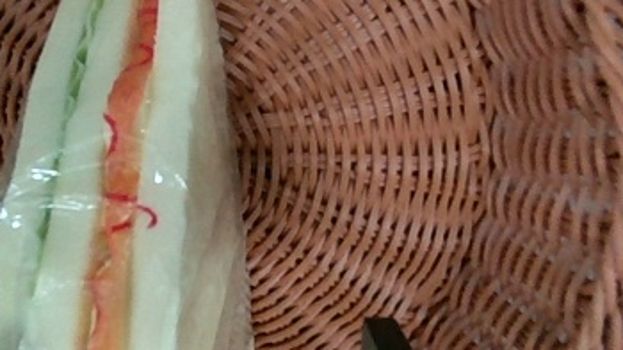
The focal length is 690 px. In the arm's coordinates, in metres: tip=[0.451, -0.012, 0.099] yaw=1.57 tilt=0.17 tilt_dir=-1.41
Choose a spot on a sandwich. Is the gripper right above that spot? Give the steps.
Sandwich: at (121, 254)
Spot straight below the gripper: (197, 323)
Offset right in the picture ≈ -0.016 m
Offset up in the picture ≈ 0.018 m
Picture right, in the arm's axes = (cos(yaw), sin(yaw)) = (cos(1.57), sin(1.57)) = (0.001, 1.000)
Picture up, in the arm's axes = (-sin(yaw), cos(yaw)) = (-1.000, 0.001)
Move = offset right · picture right + offset up · picture up = -0.016 · (0.001, 1.000) + 0.018 · (-1.000, 0.001) = (-0.018, -0.016) m
Target = tip + move = (0.451, -0.012) + (-0.018, -0.016) = (0.433, -0.028) m
Length of the move = √((-0.018)² + (-0.016)²) = 0.024 m
Lined up (within 0.02 m)? 0.024 ≥ 0.02, so no
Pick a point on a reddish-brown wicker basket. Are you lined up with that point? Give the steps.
Reddish-brown wicker basket: at (422, 23)
Spot straight below the gripper: (197, 323)
Offset right in the picture ≈ 0.057 m
Offset up in the picture ≈ 0.064 m
Picture right, in the arm's axes = (cos(yaw), sin(yaw)) = (cos(1.57), sin(1.57)) = (0.001, 1.000)
Picture up, in the arm's axes = (-sin(yaw), cos(yaw)) = (-1.000, 0.001)
Move = offset right · picture right + offset up · picture up = 0.057 · (0.001, 1.000) + 0.064 · (-1.000, 0.001) = (-0.064, 0.057) m
Target = tip + move = (0.451, -0.012) + (-0.064, 0.057) = (0.387, 0.045) m
Length of the move = √((-0.064)² + 0.057²) = 0.086 m
Lined up (within 0.02 m)? 0.086 ≥ 0.02, so no
